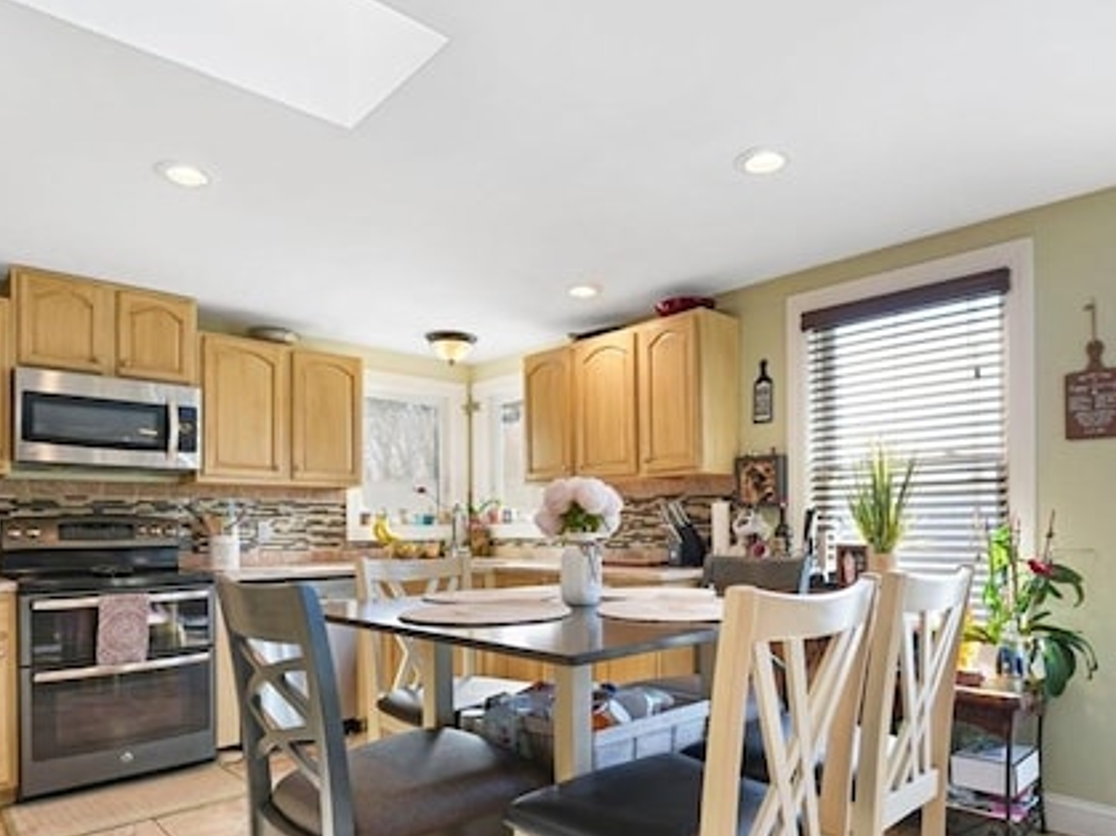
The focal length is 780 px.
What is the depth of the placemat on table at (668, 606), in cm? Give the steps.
Edge pixels: (599, 606), (723, 606)
Actual size ≈ 30.0 cm
Apparent size = 723 - 599 = 124 px
Depth = focal length × actual size / apparent size = 780 × 30.0 / 124 = 188.7 cm
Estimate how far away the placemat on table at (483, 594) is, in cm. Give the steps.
Edge pixels: (424, 596), (561, 598)
Actual size ≈ 37.5 cm
Apparent size = √((561 - 424)² + (598 - 596)²) = 137 px
Depth = focal length × actual size / apparent size = 780 × 37.5 / 137 = 213.5 cm
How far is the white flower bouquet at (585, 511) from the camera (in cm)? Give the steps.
Edge pixels: (538, 507), (624, 507)
Actual size ≈ 21.3 cm
Apparent size = 624 - 538 = 86 px
Depth = focal length × actual size / apparent size = 780 × 21.3 / 86 = 193.2 cm
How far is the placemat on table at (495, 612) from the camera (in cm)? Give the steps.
Edge pixels: (399, 617), (570, 612)
Actual size ≈ 39.3 cm
Apparent size = √((570 - 399)² + (617 - 612)²) = 171 px
Depth = focal length × actual size / apparent size = 780 × 39.3 / 171 = 179.3 cm
